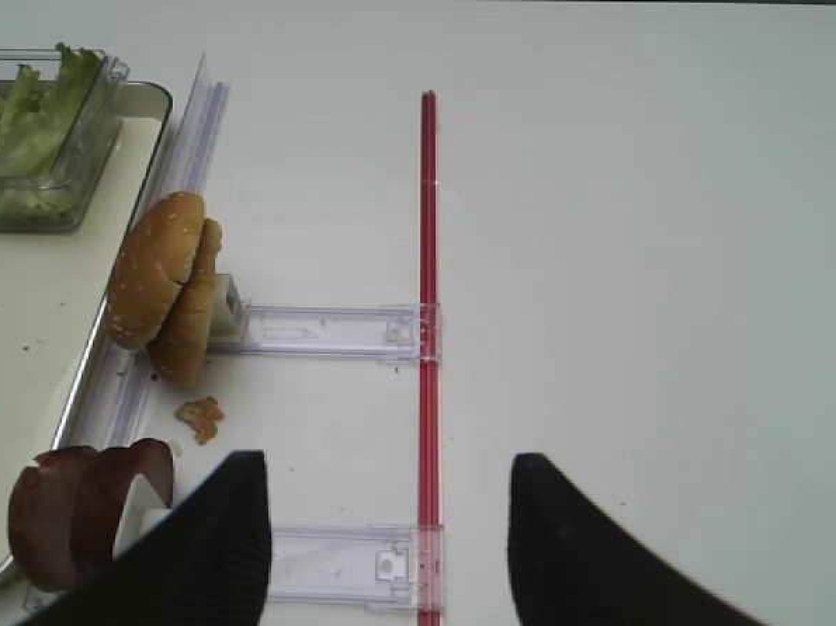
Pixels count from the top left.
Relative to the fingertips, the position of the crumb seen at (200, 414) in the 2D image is higher.
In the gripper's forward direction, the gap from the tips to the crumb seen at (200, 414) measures 22.7 centimetres.
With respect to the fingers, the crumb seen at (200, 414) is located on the left.
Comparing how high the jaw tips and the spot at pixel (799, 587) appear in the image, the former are higher.
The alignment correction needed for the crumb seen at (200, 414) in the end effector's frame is 10.1 centimetres to the left and 11.2 centimetres down.
